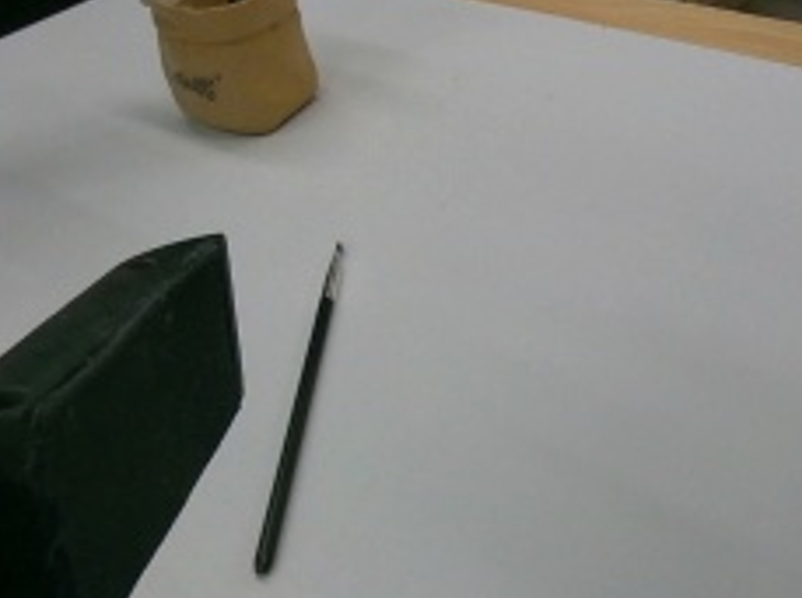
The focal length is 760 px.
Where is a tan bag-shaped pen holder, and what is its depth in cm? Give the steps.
Position in the image: (236, 50)
Opposite edges: (167, 66), (301, 28)
Apparent span = sqrt((301 - 167)**2 + (66 - 28)**2) = 139 px
True span ~ 7.3 cm
Depth = focal length * true span / apparent span = 760 * 7.3 / 139 = 39.9 cm
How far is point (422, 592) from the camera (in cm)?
21.9
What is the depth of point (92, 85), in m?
0.49
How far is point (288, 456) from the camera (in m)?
0.26
